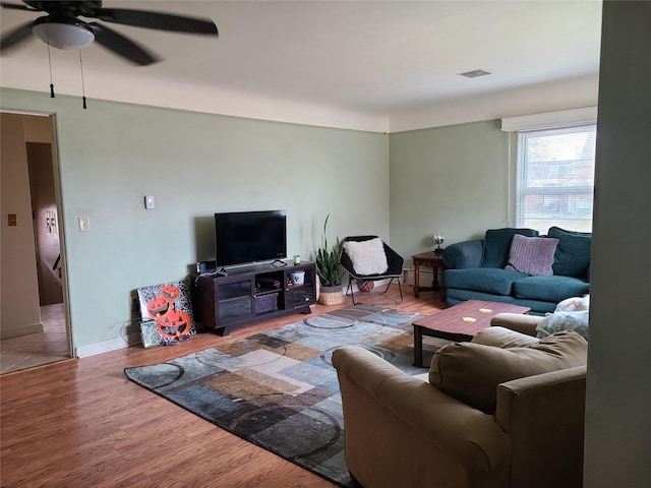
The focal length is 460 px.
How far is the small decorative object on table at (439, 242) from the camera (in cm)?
618.8
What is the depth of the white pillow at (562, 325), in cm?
213.3
